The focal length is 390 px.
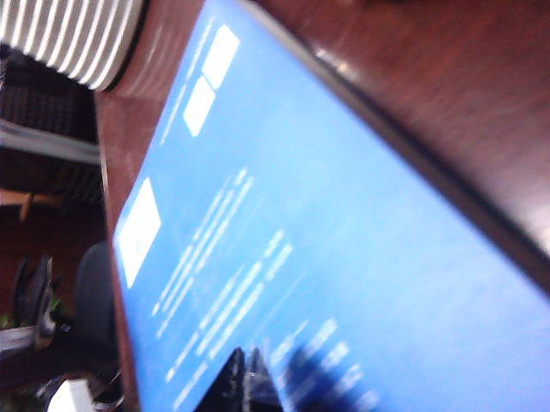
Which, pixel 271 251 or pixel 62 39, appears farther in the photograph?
pixel 62 39

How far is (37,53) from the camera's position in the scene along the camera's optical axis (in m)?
0.344

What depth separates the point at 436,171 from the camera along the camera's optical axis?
0.325ft

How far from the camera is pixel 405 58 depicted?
0.115m

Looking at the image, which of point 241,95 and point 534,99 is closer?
point 534,99

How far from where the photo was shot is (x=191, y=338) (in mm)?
166

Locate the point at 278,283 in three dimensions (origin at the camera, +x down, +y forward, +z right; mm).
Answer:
(26, 128, 0)

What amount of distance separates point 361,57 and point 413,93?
2.8 cm

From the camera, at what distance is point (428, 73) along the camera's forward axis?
0.354ft

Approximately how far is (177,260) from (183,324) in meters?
0.030

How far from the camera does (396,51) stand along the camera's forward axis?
0.389 ft

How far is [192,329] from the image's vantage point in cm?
16.7

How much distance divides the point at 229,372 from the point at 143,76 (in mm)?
286

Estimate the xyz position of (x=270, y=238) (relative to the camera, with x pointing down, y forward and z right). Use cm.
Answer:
(1.2, 13.4, -0.3)

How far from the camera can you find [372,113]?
119 mm

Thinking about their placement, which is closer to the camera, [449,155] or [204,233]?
[449,155]

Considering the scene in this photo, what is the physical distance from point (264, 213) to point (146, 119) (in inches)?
7.96
